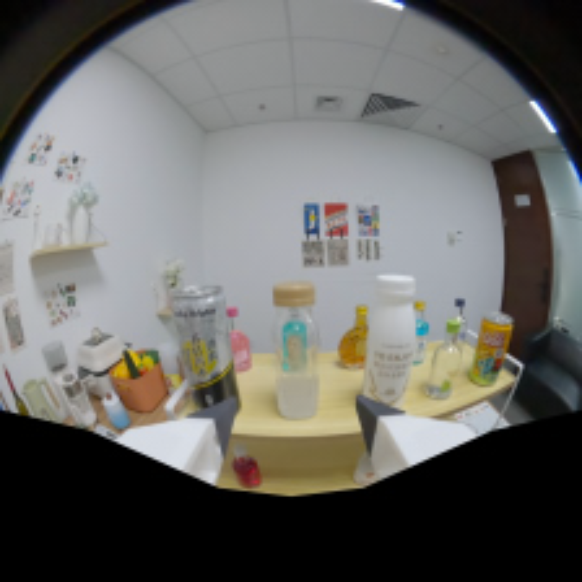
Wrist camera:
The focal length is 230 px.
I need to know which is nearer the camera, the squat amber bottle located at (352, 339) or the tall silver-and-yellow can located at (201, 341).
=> The tall silver-and-yellow can, by the look of it.
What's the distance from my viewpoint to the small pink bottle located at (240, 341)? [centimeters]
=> Around 32.3 centimeters.
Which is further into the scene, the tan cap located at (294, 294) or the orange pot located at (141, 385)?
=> I'd go with the orange pot.
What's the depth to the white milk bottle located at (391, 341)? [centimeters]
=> I'd estimate 19.5 centimeters.
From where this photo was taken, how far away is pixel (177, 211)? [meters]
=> Looks like 1.525 meters.
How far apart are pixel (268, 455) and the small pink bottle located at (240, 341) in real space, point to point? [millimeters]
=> I get 225 millimeters.
